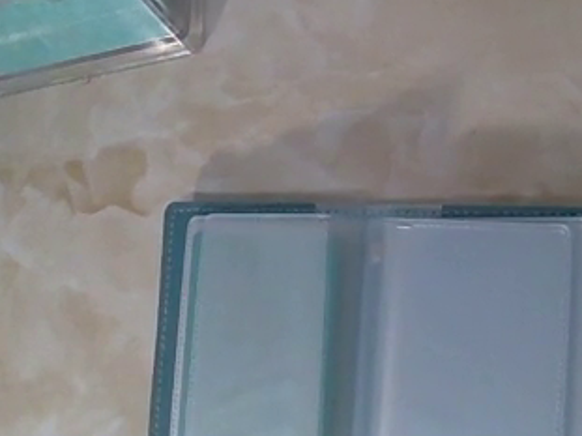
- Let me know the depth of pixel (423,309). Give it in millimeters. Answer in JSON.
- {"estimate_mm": 212}
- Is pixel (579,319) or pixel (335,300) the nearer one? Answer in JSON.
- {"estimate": "pixel (579,319)"}
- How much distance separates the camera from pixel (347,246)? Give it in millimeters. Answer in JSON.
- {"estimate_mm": 228}
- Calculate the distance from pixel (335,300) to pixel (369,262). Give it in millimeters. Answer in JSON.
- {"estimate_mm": 16}
